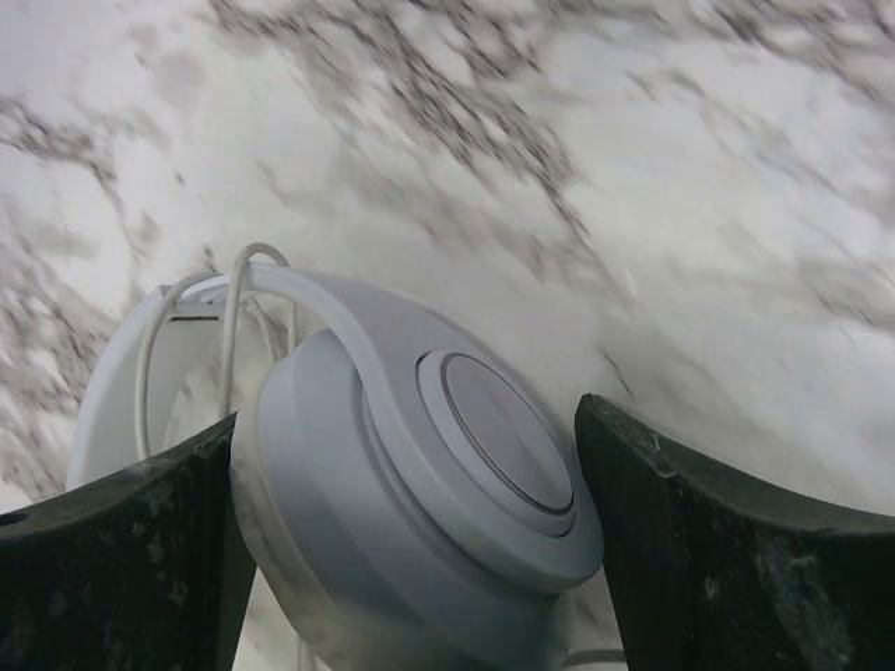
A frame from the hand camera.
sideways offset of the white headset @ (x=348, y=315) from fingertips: 0.6 inches left.
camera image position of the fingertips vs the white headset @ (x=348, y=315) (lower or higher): Lower.
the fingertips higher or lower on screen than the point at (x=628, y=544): Higher.
